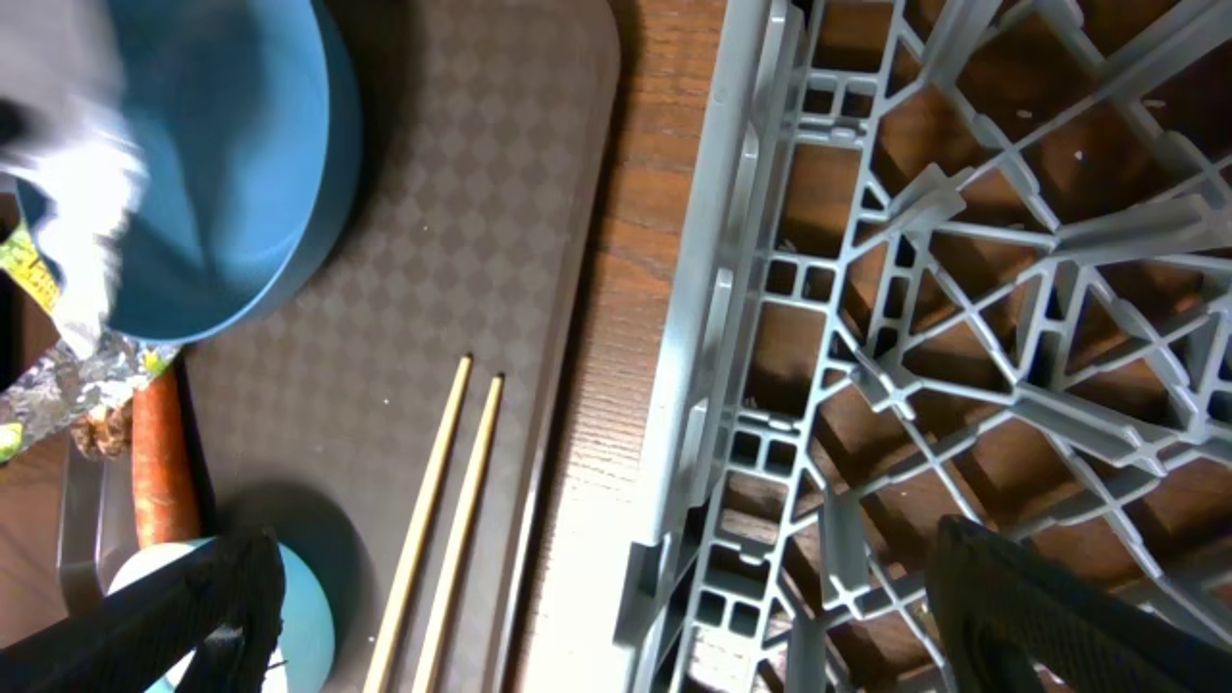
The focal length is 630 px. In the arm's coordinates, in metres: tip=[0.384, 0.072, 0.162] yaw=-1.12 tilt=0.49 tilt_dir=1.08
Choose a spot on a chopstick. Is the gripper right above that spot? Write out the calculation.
Chopstick: pixel (430, 489)
Spot straight below the gripper: (718, 437)
Gap right in the picture ≈ -0.146 m
Gap up in the picture ≈ -0.045 m
Picture right, in the arm's axes = (cos(yaw), sin(yaw)) = (cos(-1.12), sin(-1.12)) = (0.436, -0.900)
Picture up, in the arm's axes = (-sin(yaw), cos(yaw)) = (0.900, 0.436)
Move = gap right × picture right + gap up × picture up = -0.146 × (0.436, -0.900) + (-0.045) × (0.900, 0.436) = (-0.104, 0.112) m
Target = tip + move = (0.384, 0.072) + (-0.104, 0.112) = (0.280, 0.184) m
Distance to move = √((-0.104)² + 0.112²) = 0.153 m
Lined up (within 0.02 m)? 0.153 ≥ 0.02, so no
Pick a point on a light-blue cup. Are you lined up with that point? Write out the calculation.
Light-blue cup: pixel (241, 97)
Spot straight below the gripper: (718, 437)
Gap right in the picture ≈ -0.256 m
Gap up in the picture ≈ 0.153 m
Picture right, in the arm's axes = (cos(yaw), sin(yaw)) = (cos(-1.12), sin(-1.12)) = (0.436, -0.900)
Picture up, in the arm's axes = (-sin(yaw), cos(yaw)) = (0.900, 0.436)
Move = gap right × picture right + gap up × picture up = -0.256 × (0.436, -0.900) + 0.153 × (0.900, 0.436) = (0.026, 0.297) m
Target = tip + move = (0.384, 0.072) + (0.026, 0.297) = (0.410, 0.369) m
Distance to move = √(0.026² + 0.297²) = 0.298 m
Lined up (within 0.02 m)? 0.298 ≥ 0.02, so no
